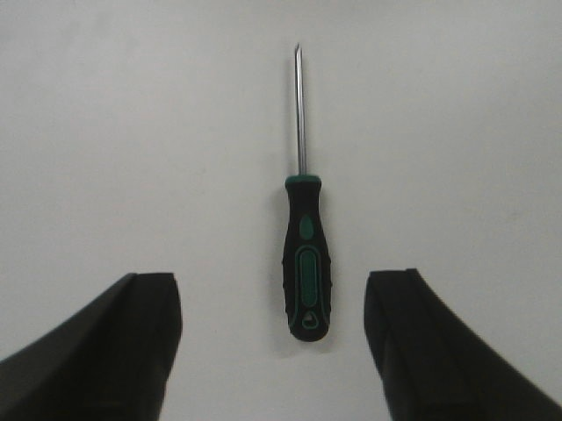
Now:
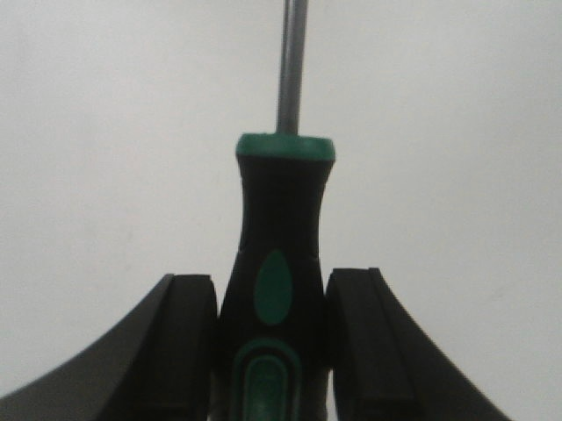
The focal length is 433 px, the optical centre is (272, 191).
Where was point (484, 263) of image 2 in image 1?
[506, 197]
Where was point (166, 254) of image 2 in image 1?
[240, 186]
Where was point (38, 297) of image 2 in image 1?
[144, 217]
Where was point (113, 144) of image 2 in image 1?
[200, 100]
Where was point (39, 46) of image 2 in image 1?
[145, 27]
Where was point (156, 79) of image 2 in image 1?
[233, 50]
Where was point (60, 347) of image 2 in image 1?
[160, 255]
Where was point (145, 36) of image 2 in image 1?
[224, 17]
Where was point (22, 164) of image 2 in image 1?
[132, 116]
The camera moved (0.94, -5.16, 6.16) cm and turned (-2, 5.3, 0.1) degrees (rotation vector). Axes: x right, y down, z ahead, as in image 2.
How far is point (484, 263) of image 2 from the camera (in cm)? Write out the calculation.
Match in image 1: (506, 197)
Lens distortion: small
With the camera's turn undone = (506, 197) rotated by (2, -5.3, -0.1) degrees = (457, 182)
Disparity in y = 182 - 263 = -81 px
Pixels from centre = 182 - 191 = -9 px
Depth = (focal length · move down - pixels from centre · move ahead) / disparity = (433 · (-5.16) - (-9) · 6.16) / (-81) = (-2234.28 - (-55.44)) / (-81) = -2178.84 / (-81) = 26.9 cm
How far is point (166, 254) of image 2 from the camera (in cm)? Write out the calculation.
Match in image 1: (240, 186)
Lens distortion: small
With the camera's turn undone = (240, 186) rotated by (2, -5.3, -0.1) degrees = (199, 171)
Disparity in y = 171 - 254 = -83 px
Pixels from centre = 171 - 191 = -20 px
Depth = (focal length · move down - pixels from centre · move ahead) / disparity = (433 · (-5.16) - (-20) · 6.16) / (-83) = (-2234.28 - (-123.2)) / (-83) = -2111.08 / (-83) = 25.4 cm
